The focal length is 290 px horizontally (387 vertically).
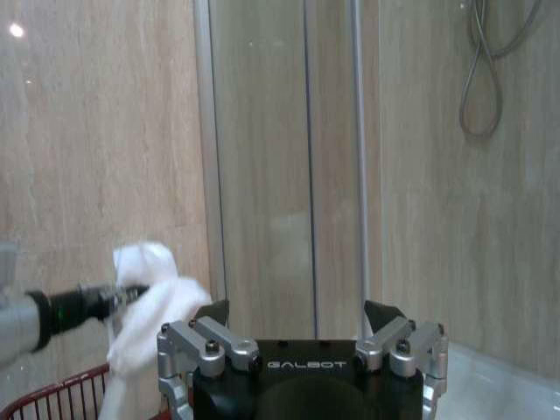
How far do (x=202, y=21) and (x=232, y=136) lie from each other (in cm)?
25.6

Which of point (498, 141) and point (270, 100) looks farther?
point (498, 141)

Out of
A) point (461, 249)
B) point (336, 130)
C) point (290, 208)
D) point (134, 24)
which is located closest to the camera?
point (336, 130)

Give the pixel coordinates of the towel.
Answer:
(145, 316)

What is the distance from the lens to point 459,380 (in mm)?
1012

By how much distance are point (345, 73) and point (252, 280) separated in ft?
1.29

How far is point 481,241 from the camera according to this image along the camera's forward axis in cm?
97.9

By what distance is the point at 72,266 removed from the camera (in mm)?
624

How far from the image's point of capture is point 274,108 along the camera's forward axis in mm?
574

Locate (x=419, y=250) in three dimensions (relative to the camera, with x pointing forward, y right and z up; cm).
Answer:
(114.3, 54.6, -11.6)

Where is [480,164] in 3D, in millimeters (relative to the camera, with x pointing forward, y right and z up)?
(968, 672, 120)

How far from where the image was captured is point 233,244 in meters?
0.72

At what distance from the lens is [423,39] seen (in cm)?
108.9

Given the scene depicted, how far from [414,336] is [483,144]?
103.4cm

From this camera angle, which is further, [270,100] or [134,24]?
[134,24]

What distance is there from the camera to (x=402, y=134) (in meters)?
1.18

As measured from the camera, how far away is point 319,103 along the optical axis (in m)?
0.48

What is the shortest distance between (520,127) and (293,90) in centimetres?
80.4
